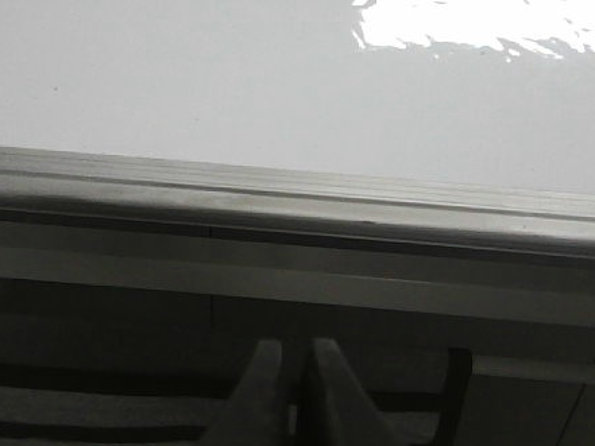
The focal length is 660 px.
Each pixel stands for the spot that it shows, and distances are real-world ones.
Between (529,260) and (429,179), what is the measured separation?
0.152 feet

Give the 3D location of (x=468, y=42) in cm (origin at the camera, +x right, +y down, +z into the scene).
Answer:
(6.6, -6.9, 25.3)

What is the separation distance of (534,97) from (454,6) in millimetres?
47

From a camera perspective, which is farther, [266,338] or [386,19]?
[266,338]

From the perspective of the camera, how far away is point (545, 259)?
24.2cm

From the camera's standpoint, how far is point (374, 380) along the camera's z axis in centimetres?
35.0

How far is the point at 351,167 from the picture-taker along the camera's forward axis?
247 millimetres

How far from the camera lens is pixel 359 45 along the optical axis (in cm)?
25.3

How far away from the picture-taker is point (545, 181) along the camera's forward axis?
24.5 cm

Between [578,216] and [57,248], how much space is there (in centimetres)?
19.5

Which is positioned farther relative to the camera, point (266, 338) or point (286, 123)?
point (266, 338)

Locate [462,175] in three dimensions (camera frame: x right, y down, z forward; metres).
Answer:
(0.061, -0.018, 0.246)

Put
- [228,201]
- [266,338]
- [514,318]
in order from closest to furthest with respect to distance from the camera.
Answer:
[228,201] → [514,318] → [266,338]

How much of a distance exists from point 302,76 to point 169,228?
0.251 feet

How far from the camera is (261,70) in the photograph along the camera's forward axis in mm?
252

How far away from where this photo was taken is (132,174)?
0.245m

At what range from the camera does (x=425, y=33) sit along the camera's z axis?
254mm

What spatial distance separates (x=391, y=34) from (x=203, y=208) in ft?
0.323

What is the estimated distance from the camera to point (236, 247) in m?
0.250

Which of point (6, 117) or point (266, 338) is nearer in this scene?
point (6, 117)

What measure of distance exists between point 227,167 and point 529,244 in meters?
0.113

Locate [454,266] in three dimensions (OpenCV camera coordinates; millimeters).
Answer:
(58, 16, 248)

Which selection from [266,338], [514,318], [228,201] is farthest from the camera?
[266,338]
